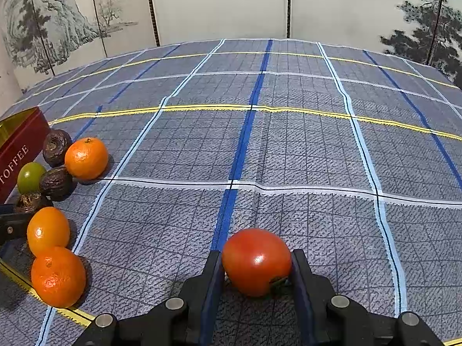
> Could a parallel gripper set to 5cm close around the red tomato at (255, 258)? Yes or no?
yes
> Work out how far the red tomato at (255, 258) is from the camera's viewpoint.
100mm, roughly.
